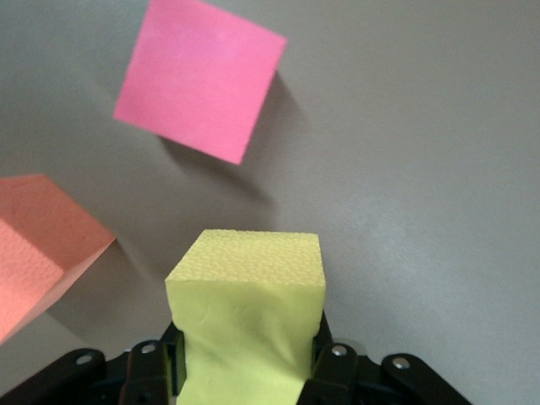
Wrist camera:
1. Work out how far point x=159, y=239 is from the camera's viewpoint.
21.7 centimetres
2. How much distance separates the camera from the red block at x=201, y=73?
14.6 centimetres
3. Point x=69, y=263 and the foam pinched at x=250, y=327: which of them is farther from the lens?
point x=69, y=263
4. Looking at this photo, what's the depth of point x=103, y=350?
22.8 centimetres
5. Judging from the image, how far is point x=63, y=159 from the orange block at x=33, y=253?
7.5 centimetres
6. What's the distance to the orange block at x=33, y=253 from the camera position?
15.2 centimetres
